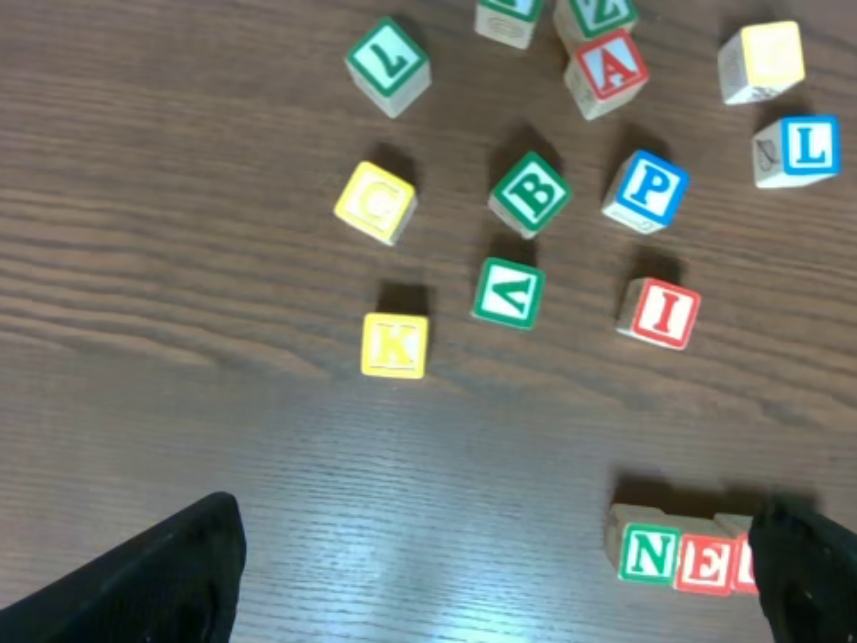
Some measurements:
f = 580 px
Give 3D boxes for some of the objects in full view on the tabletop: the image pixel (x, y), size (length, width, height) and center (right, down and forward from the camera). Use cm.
- green letter block: [386, 65], [3.2, 3.2, 3.0], [-1.9, -12.5, 30.0] cm
- red letter block: [606, 74], [3.3, 3.2, 3.0], [9.1, -12.6, 29.5] cm
- red letter block: [656, 311], [3.3, 3.1, 3.0], [11.8, -0.4, 29.6] cm

